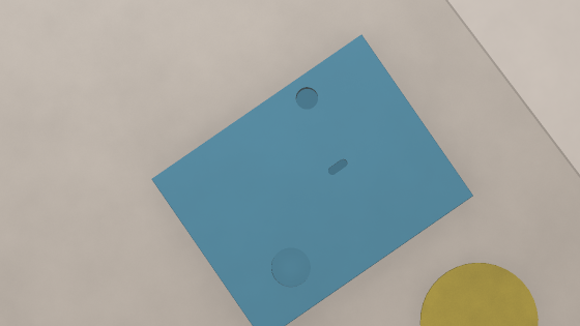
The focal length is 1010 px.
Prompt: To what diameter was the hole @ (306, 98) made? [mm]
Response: 16 millimetres.

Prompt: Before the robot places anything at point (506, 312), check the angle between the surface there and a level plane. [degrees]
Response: 0°.

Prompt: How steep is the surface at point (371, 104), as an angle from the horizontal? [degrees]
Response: 0°.

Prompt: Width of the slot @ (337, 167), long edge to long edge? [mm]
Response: 6 millimetres.

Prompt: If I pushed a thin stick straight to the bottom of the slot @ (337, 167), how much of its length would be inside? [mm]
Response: 10 millimetres.

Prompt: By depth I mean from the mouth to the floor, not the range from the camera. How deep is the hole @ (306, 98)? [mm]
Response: 12 millimetres.

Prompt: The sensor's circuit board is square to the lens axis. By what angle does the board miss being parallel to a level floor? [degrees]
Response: 3°.

